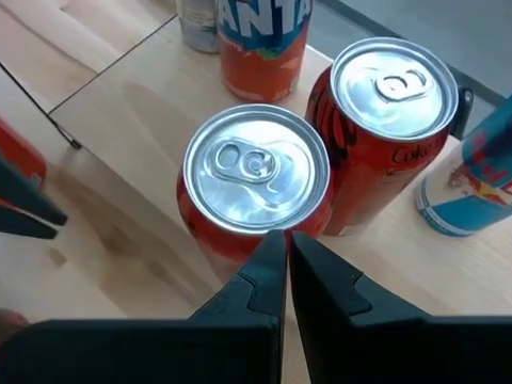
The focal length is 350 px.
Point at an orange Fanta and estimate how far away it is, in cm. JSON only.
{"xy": [264, 43], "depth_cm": 22.2}
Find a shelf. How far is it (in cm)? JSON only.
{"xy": [136, 107], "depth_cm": 28.4}
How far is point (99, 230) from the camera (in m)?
0.288
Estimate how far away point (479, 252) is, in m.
0.244
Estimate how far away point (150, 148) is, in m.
0.269
